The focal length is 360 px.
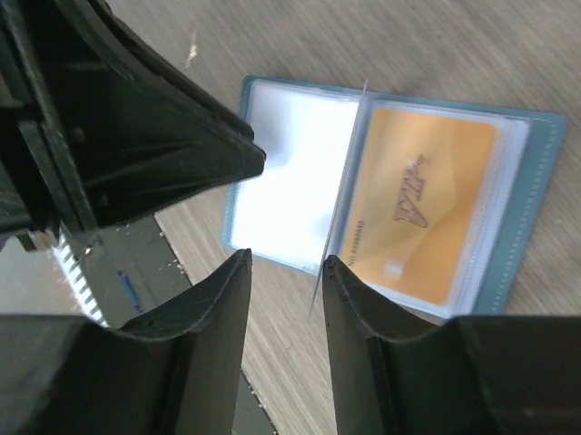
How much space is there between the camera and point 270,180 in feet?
0.683

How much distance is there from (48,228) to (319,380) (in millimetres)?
168

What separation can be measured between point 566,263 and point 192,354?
0.538 ft

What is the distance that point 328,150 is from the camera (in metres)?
0.184

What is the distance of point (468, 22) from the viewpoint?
0.159 metres

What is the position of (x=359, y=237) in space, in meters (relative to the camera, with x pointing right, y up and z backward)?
(0.034, -0.011, -0.182)

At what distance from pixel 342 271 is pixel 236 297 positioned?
0.116ft

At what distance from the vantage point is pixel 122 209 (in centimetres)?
14.3

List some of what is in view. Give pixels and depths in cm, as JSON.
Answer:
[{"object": "orange card", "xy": [422, 200], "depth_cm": 16.5}]

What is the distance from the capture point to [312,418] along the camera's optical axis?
221 millimetres

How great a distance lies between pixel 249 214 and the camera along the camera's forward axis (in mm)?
220

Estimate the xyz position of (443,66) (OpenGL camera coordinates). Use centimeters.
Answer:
(7.1, 7.1, -16.6)

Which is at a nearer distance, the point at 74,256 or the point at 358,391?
the point at 358,391

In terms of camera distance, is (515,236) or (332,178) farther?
(332,178)

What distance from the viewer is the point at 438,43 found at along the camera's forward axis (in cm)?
16.6

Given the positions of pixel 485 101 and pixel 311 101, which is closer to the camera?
pixel 485 101

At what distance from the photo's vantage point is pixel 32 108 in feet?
0.336

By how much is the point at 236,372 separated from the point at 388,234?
0.098 metres
